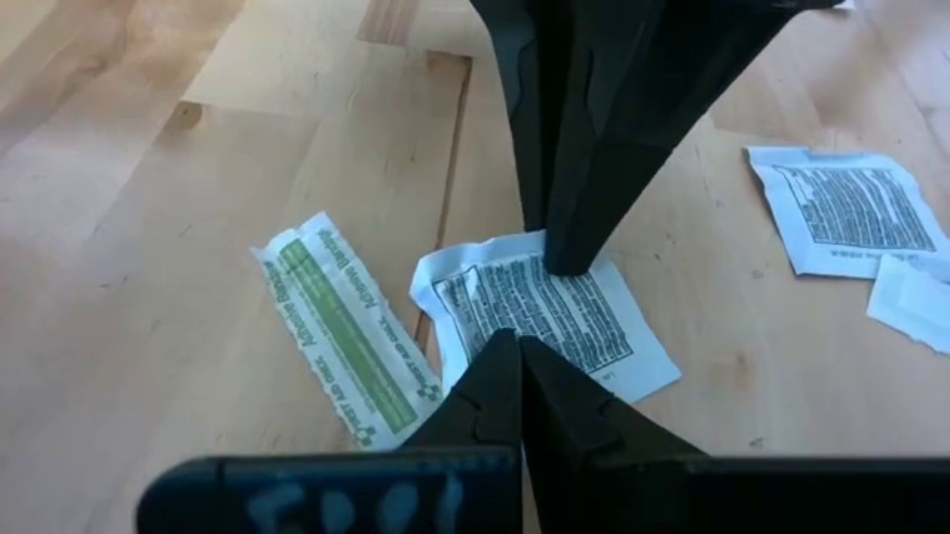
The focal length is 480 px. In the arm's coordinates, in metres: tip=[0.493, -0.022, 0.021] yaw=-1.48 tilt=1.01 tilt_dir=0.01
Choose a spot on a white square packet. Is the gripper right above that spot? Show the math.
White square packet: at (552, 309)
Spot straight below the gripper: (520, 362)
Offset right in the picture ≈ 0.008 m
Offset up in the picture ≈ 0.013 m
Picture right, in the arm's axes = (cos(yaw), sin(yaw)) = (cos(-1.48), sin(-1.48)) = (0.091, -0.996)
Picture up, in the arm's axes = (-sin(yaw), cos(yaw)) = (0.996, 0.091)
Move = offset right * picture right + offset up * picture up = 0.008 * (0.091, -0.996) + 0.013 * (0.996, 0.091) = (0.014, -0.007) m
Target = tip + move = (0.493, -0.022) + (0.014, -0.007) = (0.507, -0.029) m
Length of the move = sqrt(0.014^2 + (-0.007)^2) = 0.016 m
Lined up (within 0.02 m)? 0.016 < 0.02, so yes
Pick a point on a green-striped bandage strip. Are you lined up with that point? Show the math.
Green-striped bandage strip: at (345, 344)
Spot straight below the gripper: (520, 362)
Offset right in the picture ≈ -0.041 m
Offset up in the picture ≈ 0.002 m
Picture right, in the arm's axes = (cos(yaw), sin(yaw)) = (cos(-1.48), sin(-1.48)) = (0.091, -0.996)
Picture up, in the arm's axes = (-sin(yaw), cos(yaw)) = (0.996, 0.091)
Move = offset right * picture right + offset up * picture up = -0.041 * (0.091, -0.996) + 0.002 * (0.996, 0.091) = (-0.002, 0.041) m
Target = tip + move = (0.493, -0.022) + (-0.002, 0.041) = (0.491, 0.019) m
Length of the move = sqrt((-0.002)^2 + 0.041^2) = 0.041 m
Lined up (within 0.02 m)? 0.041 >= 0.02, so no
